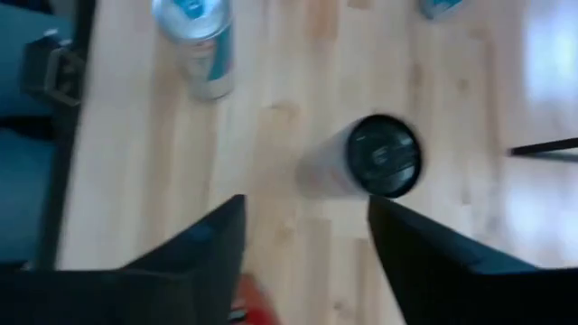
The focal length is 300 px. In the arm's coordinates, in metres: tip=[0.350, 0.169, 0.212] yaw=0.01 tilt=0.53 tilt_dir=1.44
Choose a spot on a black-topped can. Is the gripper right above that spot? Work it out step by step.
Black-topped can: at (366, 162)
Where the gripper would land: (281, 208)
Error right in the picture: about 0.042 m
Error up in the picture: about 0.028 m
Picture right, in the arm's axes = (cos(yaw), sin(yaw)) = (cos(0.01), sin(0.01)) = (1.000, 0.010)
Picture up, in the arm's axes = (-sin(yaw), cos(yaw)) = (-0.010, 1.000)
Move = error right * picture right + error up * picture up = 0.042 * (1.000, 0.010) + 0.028 * (-0.010, 1.000) = (0.042, 0.028) m
New position = tip + move = (0.350, 0.169) + (0.042, 0.028) = (0.392, 0.197) m
Distance to move = sqrt(0.042^2 + 0.028^2) = 0.050 m
Lined up (within 0.02 m)? 0.050 >= 0.02, so no
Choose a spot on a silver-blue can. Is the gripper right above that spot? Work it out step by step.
Silver-blue can: at (195, 21)
Where the gripper would land: (281, 208)
Error right in the picture: about -0.069 m
Error up in the picture: about 0.125 m
Picture right, in the arm's axes = (cos(yaw), sin(yaw)) = (cos(0.01), sin(0.01)) = (1.000, 0.010)
Picture up, in the arm's axes = (-sin(yaw), cos(yaw)) = (-0.010, 1.000)
Move = error right * picture right + error up * picture up = -0.069 * (1.000, 0.010) + 0.125 * (-0.010, 1.000) = (-0.070, 0.124) m
New position = tip + move = (0.350, 0.169) + (-0.070, 0.124) = (0.280, 0.293) m
Distance to move = sqrt((-0.070)^2 + 0.124^2) = 0.142 m
Lined up (within 0.02 m)? 0.142 >= 0.02, so no
